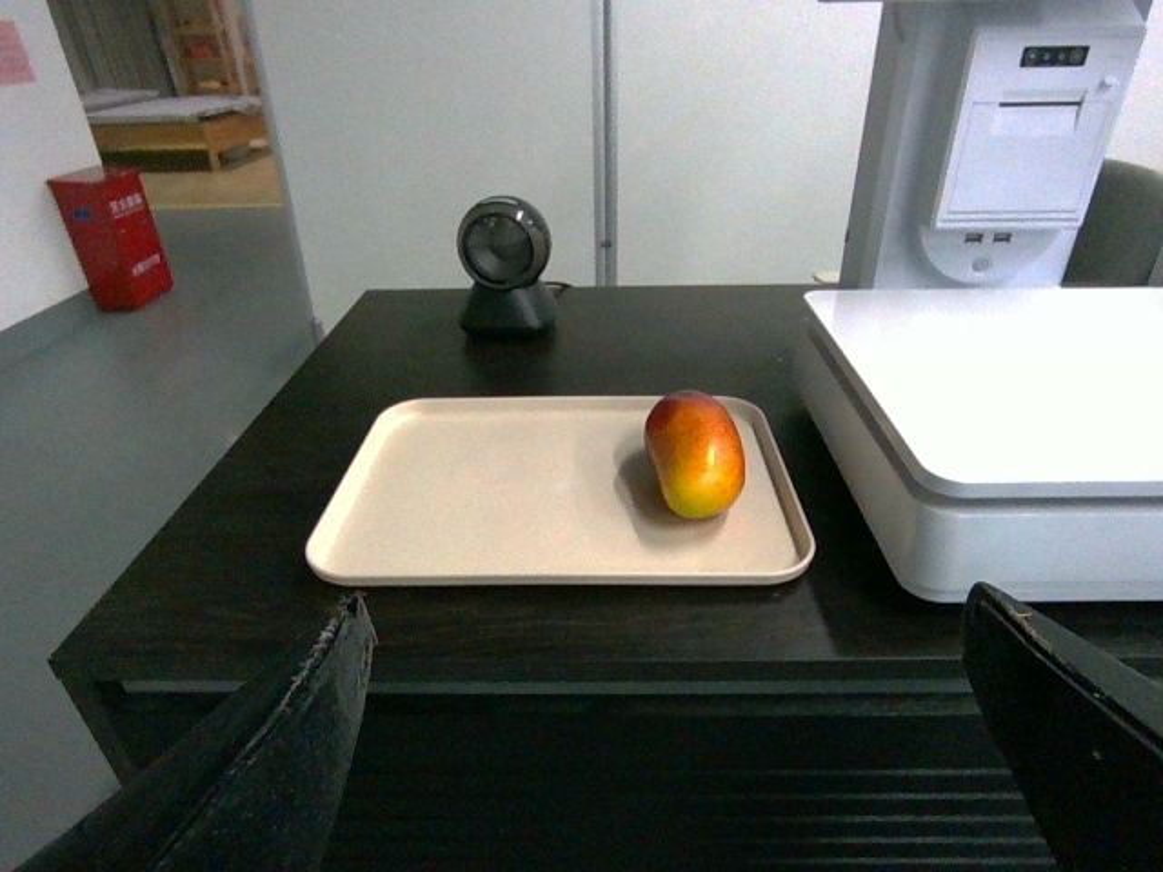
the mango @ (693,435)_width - 5.6 centimetres
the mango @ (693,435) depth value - 45.3 centimetres
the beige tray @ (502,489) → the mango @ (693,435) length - 13.7 centimetres
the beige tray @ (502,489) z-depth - 50.0 centimetres
